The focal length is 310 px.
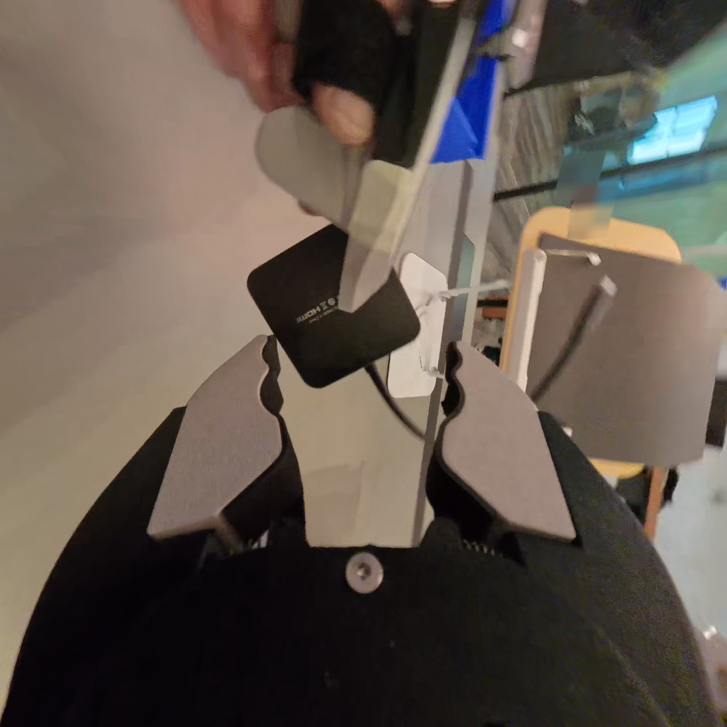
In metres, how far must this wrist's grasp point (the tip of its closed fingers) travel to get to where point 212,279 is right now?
0.169

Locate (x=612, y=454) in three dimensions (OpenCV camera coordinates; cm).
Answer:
(33.3, 12.1, 40.8)

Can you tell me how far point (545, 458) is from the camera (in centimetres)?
7.3

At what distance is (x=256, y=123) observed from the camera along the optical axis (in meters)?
0.258

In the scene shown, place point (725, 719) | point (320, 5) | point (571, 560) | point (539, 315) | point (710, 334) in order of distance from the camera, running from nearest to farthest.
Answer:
1. point (571, 560)
2. point (320, 5)
3. point (539, 315)
4. point (710, 334)
5. point (725, 719)

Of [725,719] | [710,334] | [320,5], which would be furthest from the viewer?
[725,719]

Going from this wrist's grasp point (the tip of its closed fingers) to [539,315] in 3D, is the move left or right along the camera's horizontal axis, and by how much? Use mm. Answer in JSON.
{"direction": "right", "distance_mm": 223}

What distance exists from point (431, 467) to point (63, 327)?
8.91 inches

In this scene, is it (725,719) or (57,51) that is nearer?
(57,51)

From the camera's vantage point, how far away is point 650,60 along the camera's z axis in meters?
0.117

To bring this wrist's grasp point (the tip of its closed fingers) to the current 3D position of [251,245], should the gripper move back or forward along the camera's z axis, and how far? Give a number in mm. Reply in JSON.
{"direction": "forward", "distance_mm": 125}

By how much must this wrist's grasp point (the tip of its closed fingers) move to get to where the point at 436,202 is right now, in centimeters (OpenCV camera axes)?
(12.4, -26.2, 37.3)

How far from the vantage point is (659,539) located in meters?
3.406

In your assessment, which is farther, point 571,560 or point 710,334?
point 710,334

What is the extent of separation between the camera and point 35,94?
162mm

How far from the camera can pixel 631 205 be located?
16.085 ft

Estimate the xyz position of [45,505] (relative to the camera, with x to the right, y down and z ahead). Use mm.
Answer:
(-191, 85, 183)

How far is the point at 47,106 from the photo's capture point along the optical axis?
0.544 ft

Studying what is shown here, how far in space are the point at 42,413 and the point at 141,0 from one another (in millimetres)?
260

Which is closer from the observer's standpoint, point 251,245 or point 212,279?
point 212,279

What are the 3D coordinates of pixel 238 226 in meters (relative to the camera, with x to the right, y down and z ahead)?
(-0.105, -0.115, 0.256)

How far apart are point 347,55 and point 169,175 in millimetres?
187

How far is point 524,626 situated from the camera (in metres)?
0.044

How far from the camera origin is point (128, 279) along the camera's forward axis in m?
0.203

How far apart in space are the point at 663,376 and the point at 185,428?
0.576 meters

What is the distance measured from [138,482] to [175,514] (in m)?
0.013

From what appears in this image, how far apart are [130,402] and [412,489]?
18.80 inches
